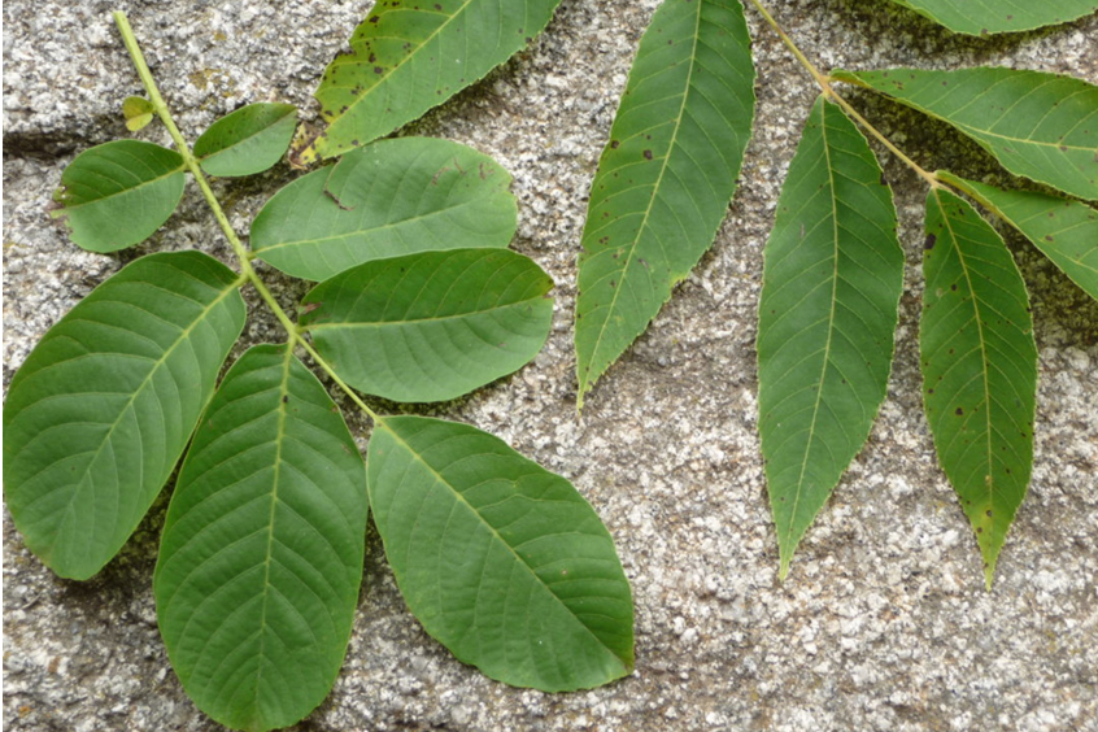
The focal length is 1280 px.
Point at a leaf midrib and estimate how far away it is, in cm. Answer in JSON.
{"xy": [657, 181], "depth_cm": 28.1}
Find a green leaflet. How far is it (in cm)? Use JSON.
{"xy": [826, 319], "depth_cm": 28.0}
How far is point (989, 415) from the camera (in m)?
0.283
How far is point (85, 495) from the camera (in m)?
0.268
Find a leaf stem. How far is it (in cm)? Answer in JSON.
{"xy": [219, 209], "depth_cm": 28.3}
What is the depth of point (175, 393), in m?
0.268
